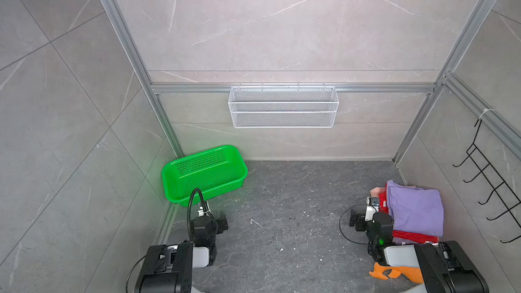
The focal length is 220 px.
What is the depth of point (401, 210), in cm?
90.2
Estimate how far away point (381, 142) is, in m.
1.181
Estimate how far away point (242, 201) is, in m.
1.063
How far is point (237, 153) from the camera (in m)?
1.194
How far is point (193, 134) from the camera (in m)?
1.135
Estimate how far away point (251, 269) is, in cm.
86.0
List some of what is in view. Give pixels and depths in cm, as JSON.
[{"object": "white wire mesh shelf", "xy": [318, 112], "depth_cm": 100.5}]
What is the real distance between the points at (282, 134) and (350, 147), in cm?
36.7
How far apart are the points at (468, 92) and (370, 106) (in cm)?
34.4
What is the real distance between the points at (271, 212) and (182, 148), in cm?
60.3
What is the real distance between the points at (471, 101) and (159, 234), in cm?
132.6
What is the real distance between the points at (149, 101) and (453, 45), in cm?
121.6
